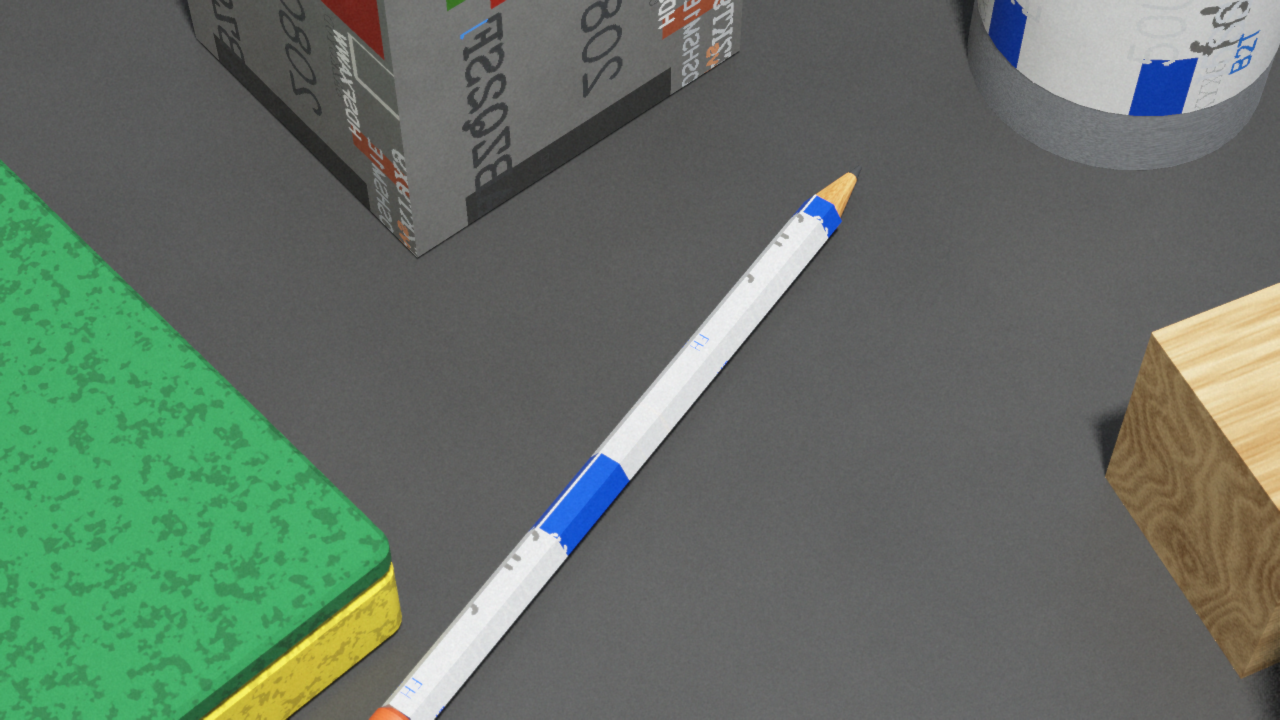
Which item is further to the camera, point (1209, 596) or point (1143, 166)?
point (1143, 166)

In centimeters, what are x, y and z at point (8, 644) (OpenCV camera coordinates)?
(-9.2, 4.1, 32.3)

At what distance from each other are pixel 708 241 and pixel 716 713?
0.304ft

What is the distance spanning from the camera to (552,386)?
1.246ft

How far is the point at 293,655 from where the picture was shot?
1.085 feet

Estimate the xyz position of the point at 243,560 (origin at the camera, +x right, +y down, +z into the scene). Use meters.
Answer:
(-0.059, 0.030, 0.331)

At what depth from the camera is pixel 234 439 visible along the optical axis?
0.343m

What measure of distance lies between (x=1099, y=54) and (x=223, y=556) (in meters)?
0.172

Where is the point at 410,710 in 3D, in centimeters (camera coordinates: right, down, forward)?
(-3.5, 5.3, 33.7)

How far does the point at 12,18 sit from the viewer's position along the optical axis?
429 millimetres

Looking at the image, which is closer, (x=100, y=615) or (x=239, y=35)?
(x=100, y=615)

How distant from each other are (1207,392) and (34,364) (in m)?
0.181

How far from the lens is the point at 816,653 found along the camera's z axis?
13.80 inches

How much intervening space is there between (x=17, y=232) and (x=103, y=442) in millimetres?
46

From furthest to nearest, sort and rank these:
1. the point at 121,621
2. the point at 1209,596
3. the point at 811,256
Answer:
the point at 811,256
the point at 1209,596
the point at 121,621

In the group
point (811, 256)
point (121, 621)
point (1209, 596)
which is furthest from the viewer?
point (811, 256)

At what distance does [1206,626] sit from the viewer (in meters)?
0.353

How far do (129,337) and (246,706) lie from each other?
0.064 m

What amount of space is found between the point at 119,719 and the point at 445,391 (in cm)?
8.8

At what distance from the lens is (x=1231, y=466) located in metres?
0.327

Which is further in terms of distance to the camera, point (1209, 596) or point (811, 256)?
point (811, 256)

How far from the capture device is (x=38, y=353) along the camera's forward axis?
0.353 meters

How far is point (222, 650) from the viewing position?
322mm
